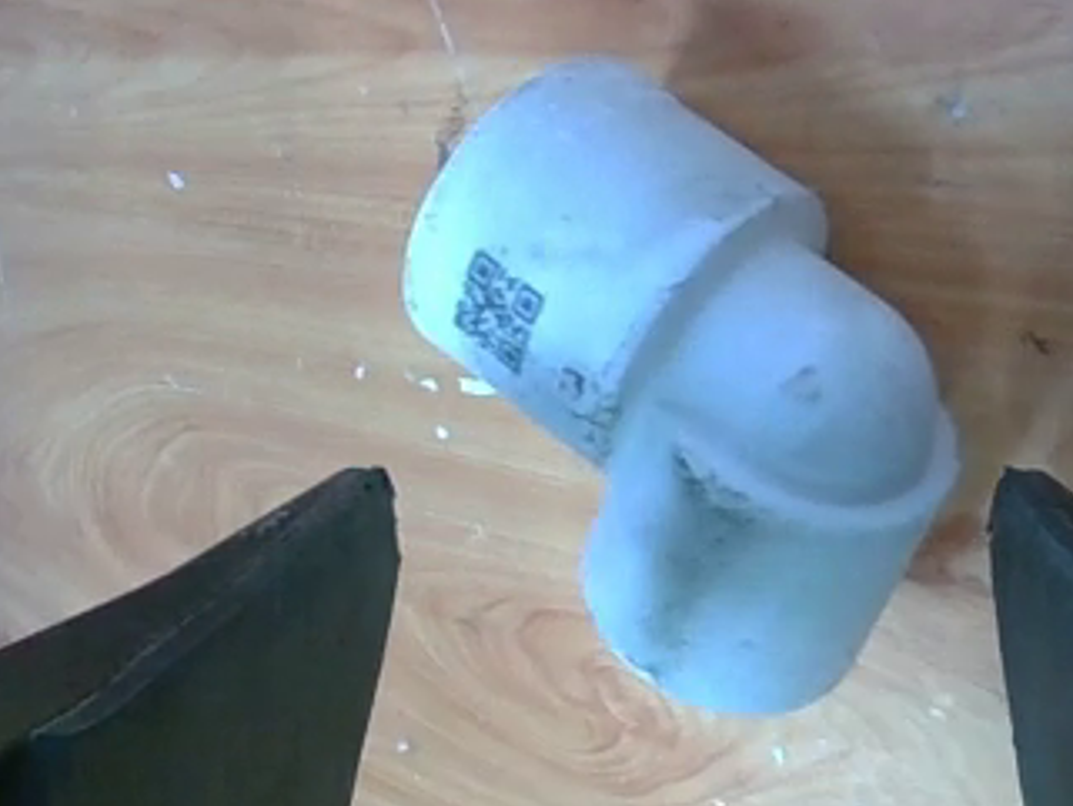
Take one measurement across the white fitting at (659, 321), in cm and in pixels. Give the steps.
Physical size ≈ 6.8 cm
Opposite edges: (518, 87), (857, 648)
Apparent size = sqrt((857 - 518)^2 + (648 - 87)^2) = 655 px
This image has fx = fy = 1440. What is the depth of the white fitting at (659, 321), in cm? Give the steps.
Distance from the camera = focal length * physical size / apparent size = 1440 * 6.8 / 655 = 14.9 cm
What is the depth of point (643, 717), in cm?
20.6
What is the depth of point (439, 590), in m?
0.226
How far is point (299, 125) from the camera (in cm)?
21.2
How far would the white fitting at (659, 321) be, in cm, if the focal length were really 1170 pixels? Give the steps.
Distance from the camera = focal length * physical size / apparent size = 1170 * 6.8 / 655 = 12.1 cm
